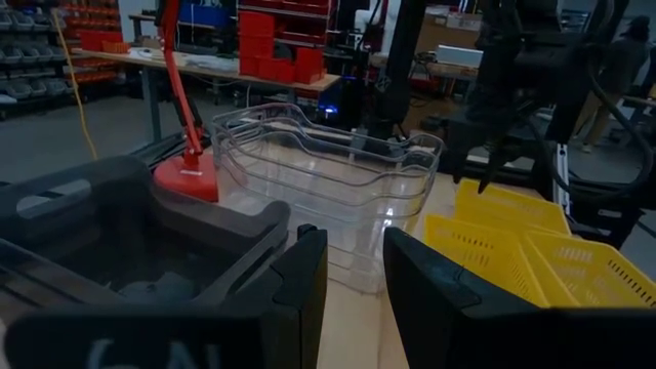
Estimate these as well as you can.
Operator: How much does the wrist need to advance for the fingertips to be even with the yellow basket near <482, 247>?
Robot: That'd be 28.4 centimeters.
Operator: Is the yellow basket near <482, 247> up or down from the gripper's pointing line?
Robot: Move down.
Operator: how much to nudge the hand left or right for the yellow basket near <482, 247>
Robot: Maybe 18.7 centimeters to the right.
